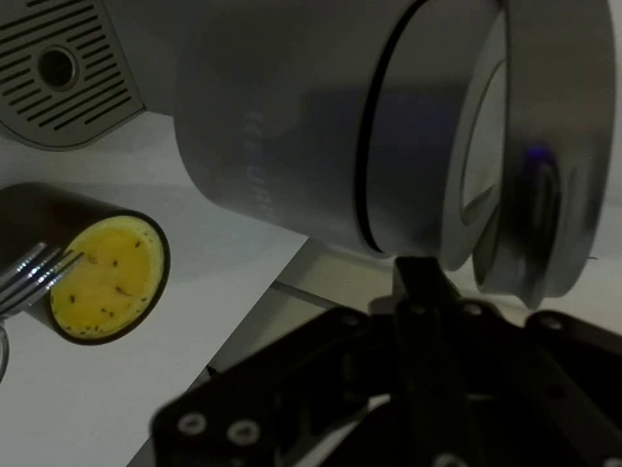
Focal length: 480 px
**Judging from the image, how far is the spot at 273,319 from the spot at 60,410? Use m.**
0.839

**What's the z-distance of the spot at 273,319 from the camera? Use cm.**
127.9

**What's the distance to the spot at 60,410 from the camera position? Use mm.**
453

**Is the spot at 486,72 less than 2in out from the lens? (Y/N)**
N

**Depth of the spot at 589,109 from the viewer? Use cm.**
12.4

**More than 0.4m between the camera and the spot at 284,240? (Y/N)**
Y

